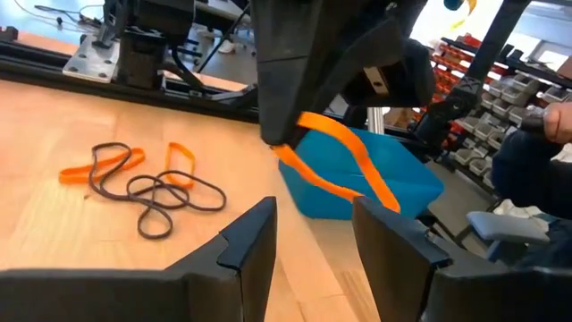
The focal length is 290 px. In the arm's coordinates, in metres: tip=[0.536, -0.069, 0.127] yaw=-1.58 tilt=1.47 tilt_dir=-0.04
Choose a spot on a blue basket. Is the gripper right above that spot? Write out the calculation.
Blue basket: at (416, 186)
Where the gripper would land: below the image
Offset right in the image ≈ 0.157 m
Offset up in the image ≈ 0.190 m
Image right, in the arm's axes = (cos(yaw), sin(yaw)) = (cos(-1.58), sin(-1.58)) = (-0.009, -1.000)
Image up, in the arm's axes = (-sin(yaw), cos(yaw)) = (1.000, -0.009)
Move = offset right × image right + offset up × image up = 0.157 × (-0.009, -1.000) + 0.190 × (1.000, -0.009) = (0.189, -0.159) m
Goal = tip + move = (0.536, -0.069) + (0.189, -0.159) = (0.725, -0.228) m
Length of the move = √(0.189² + (-0.159)²) = 0.247 m
Lined up (within 0.02 m)? 0.247 ≥ 0.02, so no
